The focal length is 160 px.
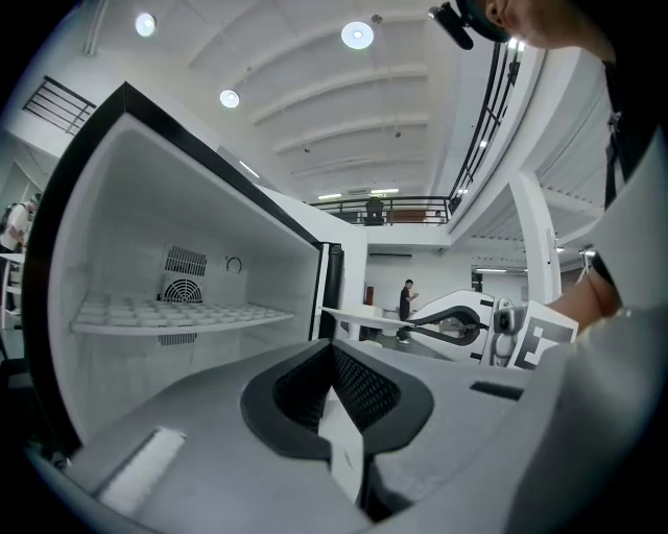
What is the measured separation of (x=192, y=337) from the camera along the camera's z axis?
252 millimetres

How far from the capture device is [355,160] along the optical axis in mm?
4758

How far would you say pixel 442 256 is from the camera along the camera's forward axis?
3.919 m

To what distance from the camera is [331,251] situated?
1.201 ft

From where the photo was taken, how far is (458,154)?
3038mm

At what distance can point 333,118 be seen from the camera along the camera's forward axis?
3446 mm

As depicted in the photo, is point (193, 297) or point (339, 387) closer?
point (339, 387)

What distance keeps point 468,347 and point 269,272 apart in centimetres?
40.6

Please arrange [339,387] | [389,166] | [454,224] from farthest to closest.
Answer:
[389,166]
[454,224]
[339,387]

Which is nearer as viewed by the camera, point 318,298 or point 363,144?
point 318,298

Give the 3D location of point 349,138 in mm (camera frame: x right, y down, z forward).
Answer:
(501, -3782, 4005)

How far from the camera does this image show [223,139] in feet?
10.241

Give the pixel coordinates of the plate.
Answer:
[367, 318]

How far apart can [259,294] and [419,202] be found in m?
4.264

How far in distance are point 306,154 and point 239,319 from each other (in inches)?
237.65

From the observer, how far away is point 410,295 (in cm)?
396.4

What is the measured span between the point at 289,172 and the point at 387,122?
4046 millimetres

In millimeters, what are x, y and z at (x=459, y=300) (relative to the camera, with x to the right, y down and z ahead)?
(155, 46, 159)

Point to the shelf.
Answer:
(176, 317)
